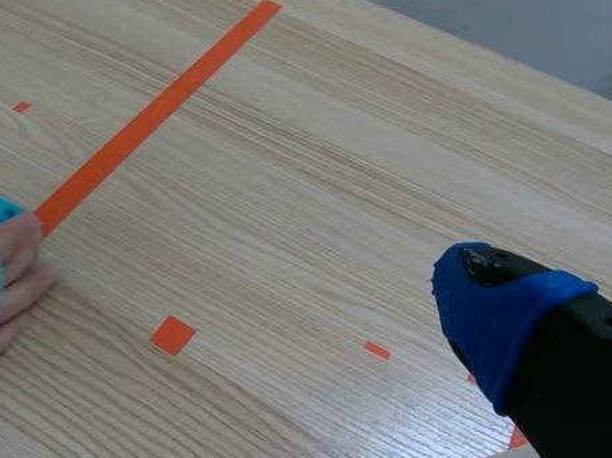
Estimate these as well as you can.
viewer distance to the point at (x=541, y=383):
8.8 cm
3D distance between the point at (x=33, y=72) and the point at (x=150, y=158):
12.8 cm
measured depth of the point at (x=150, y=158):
36.9 cm
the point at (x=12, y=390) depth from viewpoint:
26.2 cm
